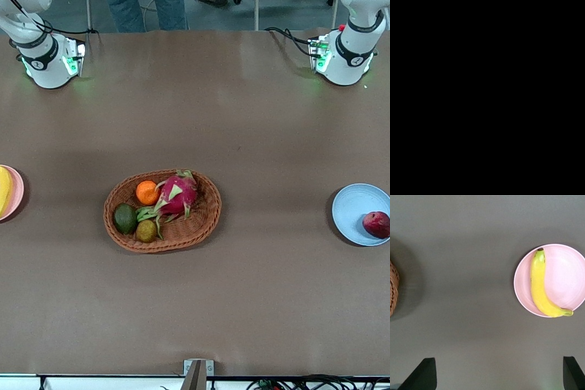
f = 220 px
1. How should the TCP move, along its own three axes, to reach the banana seen at column 540, row 284?
A) 8.2 centimetres to the left; 1.0 centimetres up; 38.5 centimetres forward B) 8.2 centimetres to the right; 1.0 centimetres up; 38.5 centimetres forward
B)
2. How far is the pink plate seen at column 570, row 279 from where the fingertips are?
A) 21.2 centimetres B) 91.3 centimetres C) 44.0 centimetres
C)
